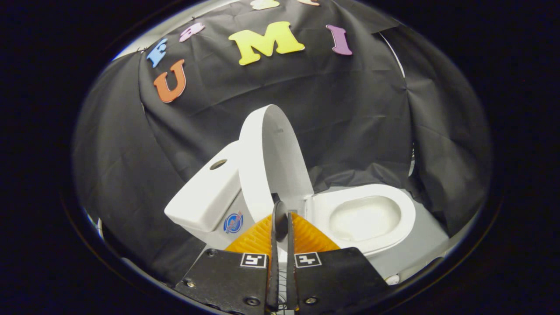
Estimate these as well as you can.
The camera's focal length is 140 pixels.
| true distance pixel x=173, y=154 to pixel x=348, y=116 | 1332 millimetres |
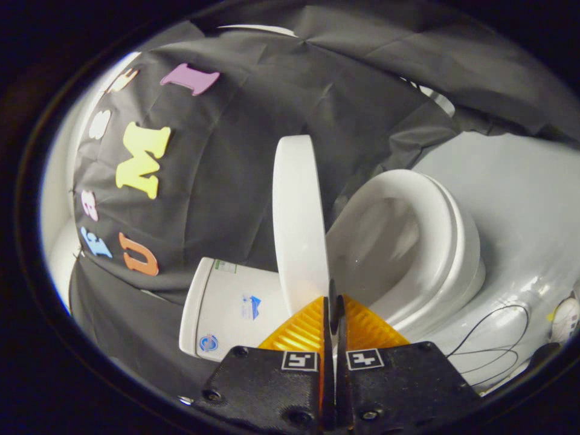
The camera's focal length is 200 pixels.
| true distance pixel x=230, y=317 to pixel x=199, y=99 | 988 millimetres |
